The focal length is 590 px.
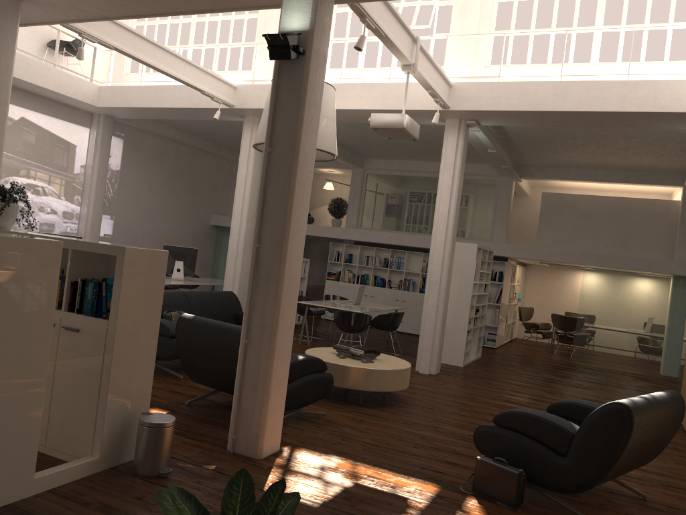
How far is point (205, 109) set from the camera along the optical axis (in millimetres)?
13455

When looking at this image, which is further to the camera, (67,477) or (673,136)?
(673,136)

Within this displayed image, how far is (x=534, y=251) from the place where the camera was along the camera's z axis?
1614cm

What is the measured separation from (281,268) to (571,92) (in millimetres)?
6860

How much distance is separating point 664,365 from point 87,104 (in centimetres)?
1578

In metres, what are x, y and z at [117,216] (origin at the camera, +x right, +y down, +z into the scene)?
(-6.36, -1.14, 16.75)

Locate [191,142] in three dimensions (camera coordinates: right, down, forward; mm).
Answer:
(-4765, -3624, 18739)

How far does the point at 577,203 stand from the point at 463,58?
7.20 m

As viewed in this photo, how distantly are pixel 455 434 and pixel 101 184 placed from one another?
12.0m

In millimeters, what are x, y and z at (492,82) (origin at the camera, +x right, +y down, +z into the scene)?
(2679, -3122, 10630)

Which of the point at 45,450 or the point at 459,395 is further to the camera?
the point at 459,395

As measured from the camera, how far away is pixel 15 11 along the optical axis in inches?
315

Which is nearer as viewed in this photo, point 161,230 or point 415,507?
point 415,507

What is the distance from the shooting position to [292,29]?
19.2 ft

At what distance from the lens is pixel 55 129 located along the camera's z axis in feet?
48.0

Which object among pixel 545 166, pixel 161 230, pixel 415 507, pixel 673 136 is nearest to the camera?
pixel 415 507

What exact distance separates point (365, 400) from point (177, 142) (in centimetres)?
1263

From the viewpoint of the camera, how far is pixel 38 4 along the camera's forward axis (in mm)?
8179

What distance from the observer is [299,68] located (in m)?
5.79

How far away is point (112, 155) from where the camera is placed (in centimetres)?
1632

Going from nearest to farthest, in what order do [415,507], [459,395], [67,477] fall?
[67,477] → [415,507] → [459,395]

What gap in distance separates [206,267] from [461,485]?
16.2 m

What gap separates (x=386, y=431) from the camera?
23.9ft
